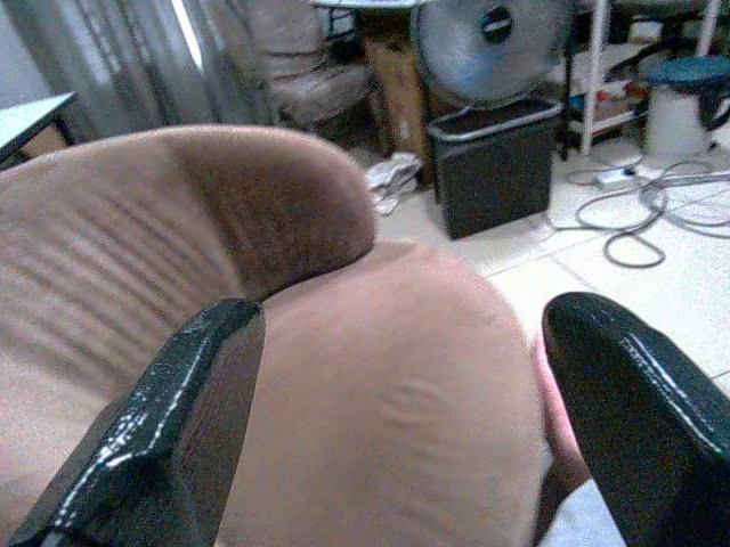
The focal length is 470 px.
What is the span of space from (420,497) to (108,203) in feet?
1.928

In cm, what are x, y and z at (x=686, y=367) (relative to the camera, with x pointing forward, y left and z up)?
(6.8, -4.7, -1.4)

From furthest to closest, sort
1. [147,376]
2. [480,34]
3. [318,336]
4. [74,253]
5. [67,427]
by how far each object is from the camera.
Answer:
[480,34] > [318,336] > [74,253] > [67,427] > [147,376]

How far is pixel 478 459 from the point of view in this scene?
0.533 meters

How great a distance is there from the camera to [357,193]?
0.879m

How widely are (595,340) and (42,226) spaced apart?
27.85 inches

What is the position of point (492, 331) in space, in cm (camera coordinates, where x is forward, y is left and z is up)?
(68.9, -18.6, -8.7)

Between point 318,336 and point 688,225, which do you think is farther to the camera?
point 688,225

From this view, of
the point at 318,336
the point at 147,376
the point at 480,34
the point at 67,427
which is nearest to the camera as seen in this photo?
the point at 147,376

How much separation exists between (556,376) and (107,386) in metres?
0.603

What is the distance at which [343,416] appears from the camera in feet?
1.963

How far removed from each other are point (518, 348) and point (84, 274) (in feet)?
1.984

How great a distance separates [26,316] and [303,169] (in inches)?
18.47

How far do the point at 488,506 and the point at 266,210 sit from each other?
581mm

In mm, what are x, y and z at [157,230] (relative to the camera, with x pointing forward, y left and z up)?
(722, 323, 65)

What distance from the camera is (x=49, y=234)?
0.609 metres

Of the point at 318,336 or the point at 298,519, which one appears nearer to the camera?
the point at 298,519

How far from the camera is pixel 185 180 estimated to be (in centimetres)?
77.6

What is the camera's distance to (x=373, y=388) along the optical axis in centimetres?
62.0

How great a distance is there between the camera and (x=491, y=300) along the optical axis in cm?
75.7

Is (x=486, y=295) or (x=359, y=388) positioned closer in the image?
(x=359, y=388)

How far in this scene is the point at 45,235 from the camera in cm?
60.5

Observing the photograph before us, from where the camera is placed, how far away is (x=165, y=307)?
690 mm
